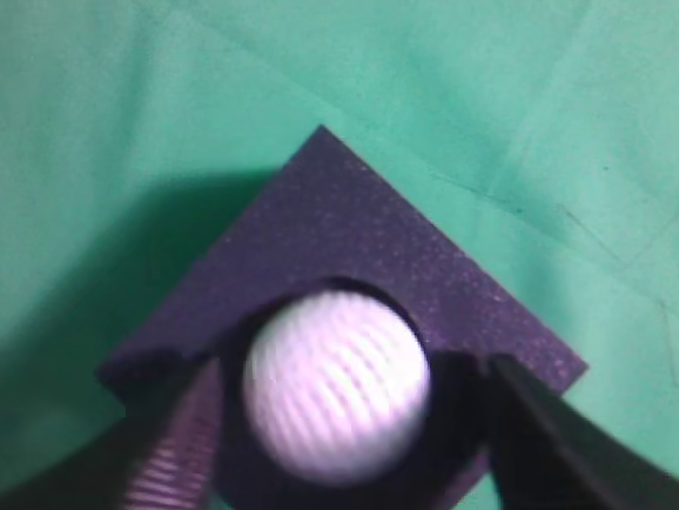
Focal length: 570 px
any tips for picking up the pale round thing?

Grip its sides gently

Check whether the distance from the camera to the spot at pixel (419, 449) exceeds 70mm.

Yep

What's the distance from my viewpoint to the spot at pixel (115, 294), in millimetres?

The distance from the camera to the spot at pixel (115, 294) is 224mm.

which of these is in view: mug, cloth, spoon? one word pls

Cloth

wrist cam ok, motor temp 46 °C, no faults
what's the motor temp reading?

46 °C

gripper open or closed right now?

Open

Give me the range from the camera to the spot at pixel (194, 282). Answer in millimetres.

The depth of the spot at pixel (194, 282) is 135mm.

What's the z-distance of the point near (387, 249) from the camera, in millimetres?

The point near (387, 249) lies at roughly 130mm from the camera.

